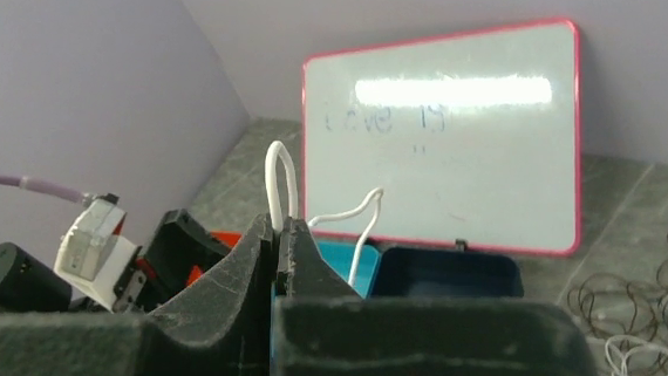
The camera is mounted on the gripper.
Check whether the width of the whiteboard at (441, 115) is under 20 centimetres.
no
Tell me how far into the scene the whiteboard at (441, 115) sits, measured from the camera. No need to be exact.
72 centimetres
